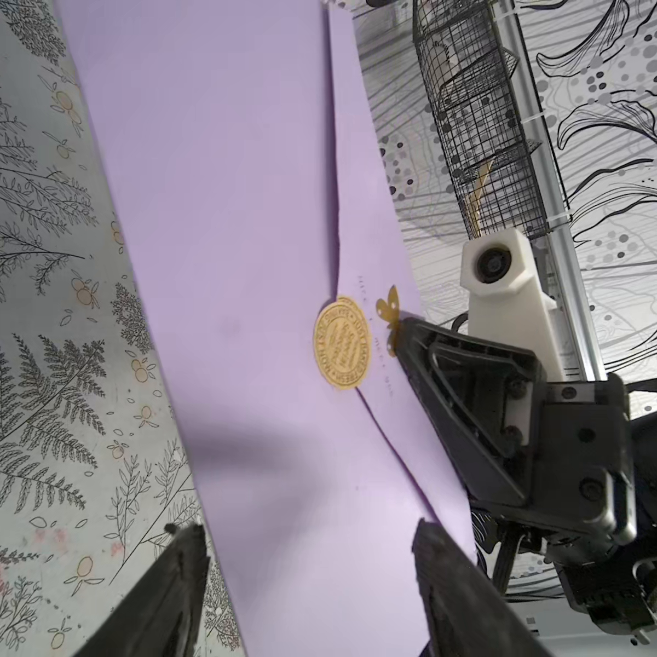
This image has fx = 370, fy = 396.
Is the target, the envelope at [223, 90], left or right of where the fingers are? left
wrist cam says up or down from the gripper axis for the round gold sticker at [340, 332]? up
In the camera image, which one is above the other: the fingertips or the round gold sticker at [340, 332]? the round gold sticker at [340, 332]
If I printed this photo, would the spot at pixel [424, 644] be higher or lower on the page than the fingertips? lower
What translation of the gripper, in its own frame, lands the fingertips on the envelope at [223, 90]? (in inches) left 0.8 inches, up 3.8 inches, forward 1.6 inches
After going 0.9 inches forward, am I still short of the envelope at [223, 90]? yes
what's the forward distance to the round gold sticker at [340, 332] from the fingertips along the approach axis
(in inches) 1.8 inches
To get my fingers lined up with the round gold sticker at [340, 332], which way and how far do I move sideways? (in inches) right 0.5 inches
